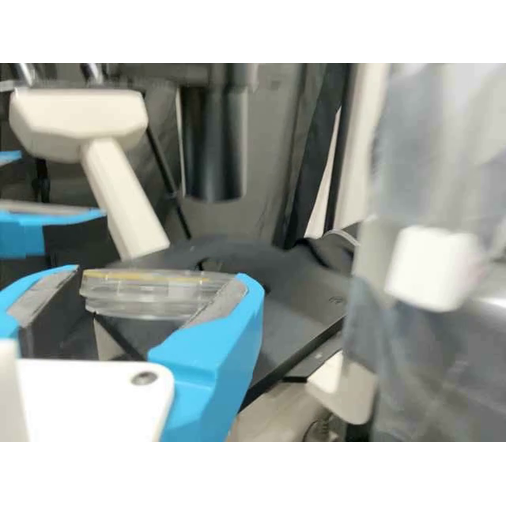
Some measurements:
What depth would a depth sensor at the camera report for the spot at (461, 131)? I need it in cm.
10.1 centimetres
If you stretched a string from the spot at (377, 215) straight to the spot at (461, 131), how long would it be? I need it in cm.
3.5 centimetres
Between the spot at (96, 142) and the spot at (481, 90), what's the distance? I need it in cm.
35.1 centimetres
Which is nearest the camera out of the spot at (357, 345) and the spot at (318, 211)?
The spot at (357, 345)
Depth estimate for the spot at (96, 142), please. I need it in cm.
35.7 centimetres
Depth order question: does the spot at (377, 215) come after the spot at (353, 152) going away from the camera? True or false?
False
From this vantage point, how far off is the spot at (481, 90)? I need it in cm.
9.7 centimetres
